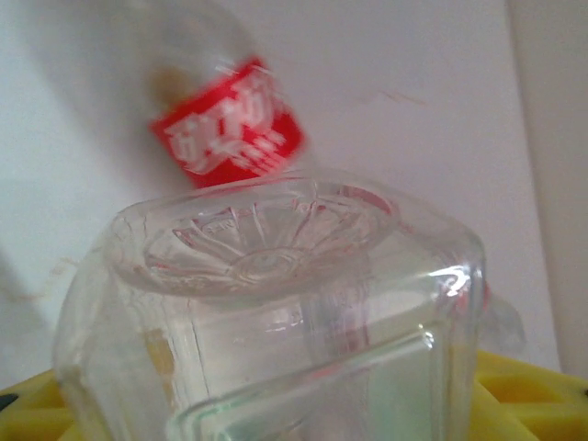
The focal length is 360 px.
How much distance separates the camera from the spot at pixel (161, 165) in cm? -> 18.9
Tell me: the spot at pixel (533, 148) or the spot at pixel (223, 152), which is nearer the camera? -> spot at pixel (223, 152)
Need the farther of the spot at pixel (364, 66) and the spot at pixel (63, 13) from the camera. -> spot at pixel (364, 66)
